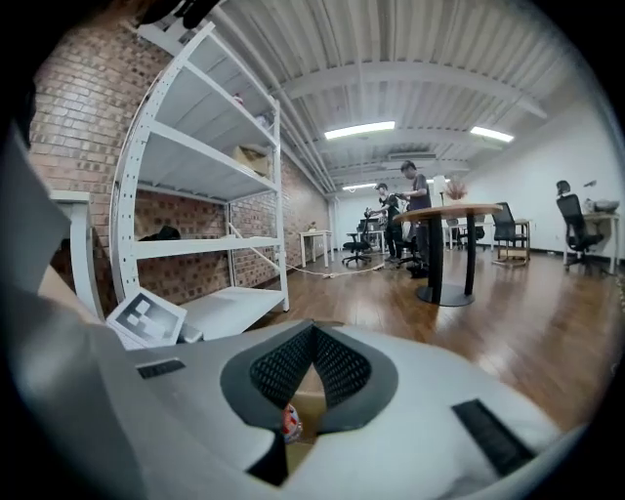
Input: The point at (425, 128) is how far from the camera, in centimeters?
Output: 238.3
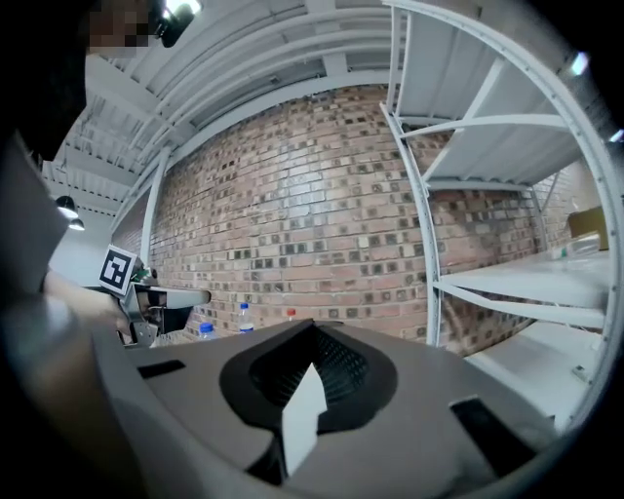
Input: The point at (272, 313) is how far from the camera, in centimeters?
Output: 69.5
